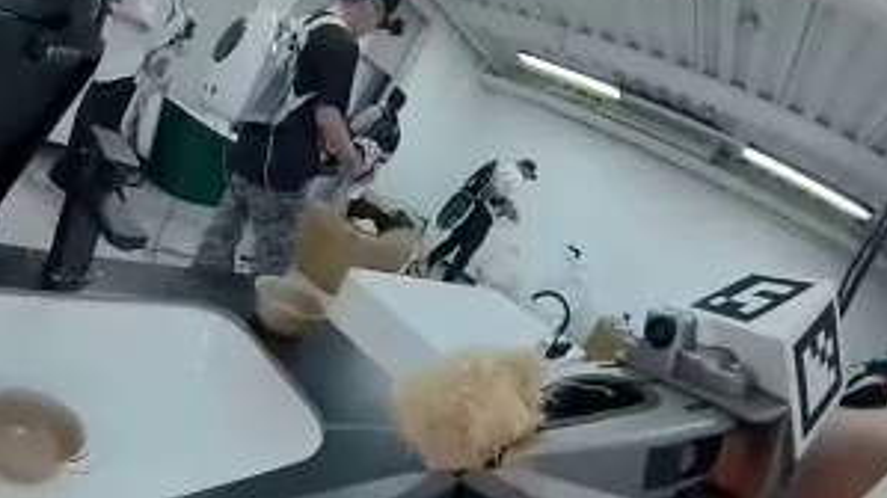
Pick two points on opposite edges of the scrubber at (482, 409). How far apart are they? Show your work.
Real size ≈ 5.4 cm
Edge pixels: (392, 414), (543, 406)
Size in the image = √((543 - 392)² + (414 - 406)²) = 151 px
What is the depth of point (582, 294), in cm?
457.9
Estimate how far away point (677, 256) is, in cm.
412.8
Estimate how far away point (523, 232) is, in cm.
488.5
